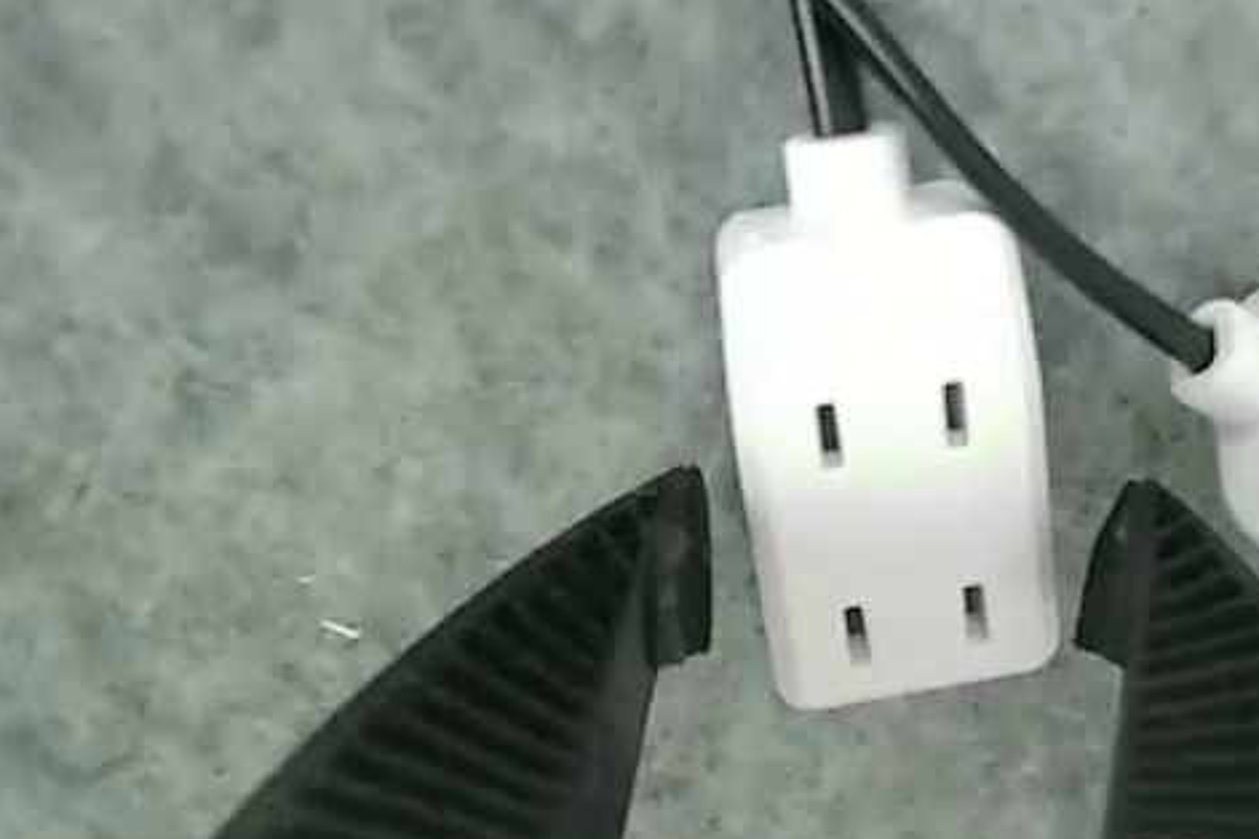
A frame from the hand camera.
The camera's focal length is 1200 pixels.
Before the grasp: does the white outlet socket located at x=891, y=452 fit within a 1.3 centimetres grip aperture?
No.

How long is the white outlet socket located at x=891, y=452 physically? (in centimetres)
5.8 centimetres.

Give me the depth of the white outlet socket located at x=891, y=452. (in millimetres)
116 millimetres.

